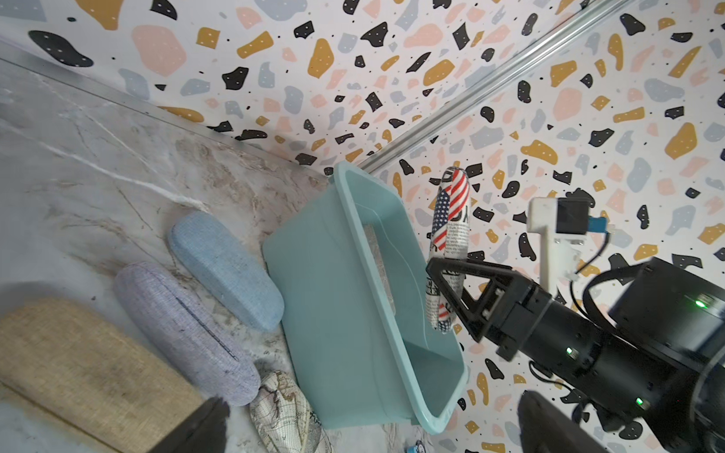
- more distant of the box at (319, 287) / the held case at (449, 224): the box
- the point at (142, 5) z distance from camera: 32.1 cm
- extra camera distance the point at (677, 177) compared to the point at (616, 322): 28.7 cm
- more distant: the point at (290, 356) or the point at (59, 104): the point at (290, 356)
